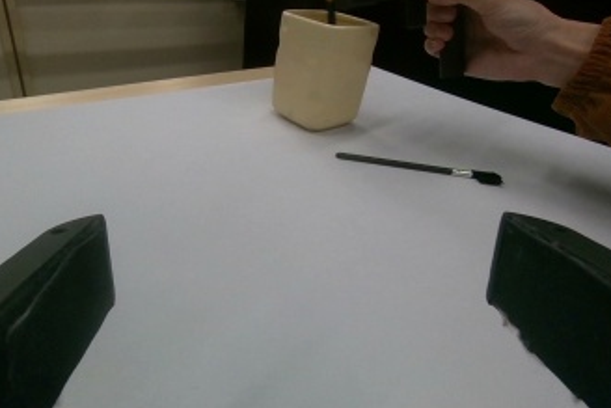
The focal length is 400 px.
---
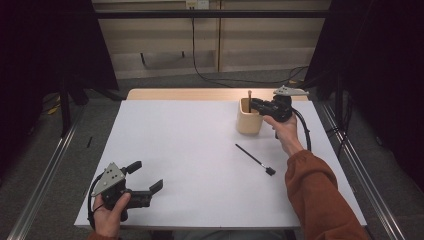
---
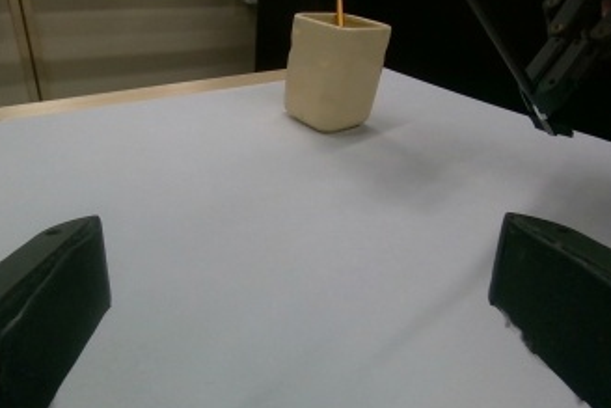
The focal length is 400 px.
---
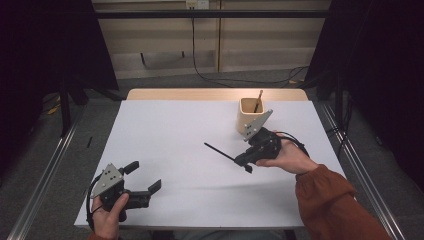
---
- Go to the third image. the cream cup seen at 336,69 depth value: 40 cm
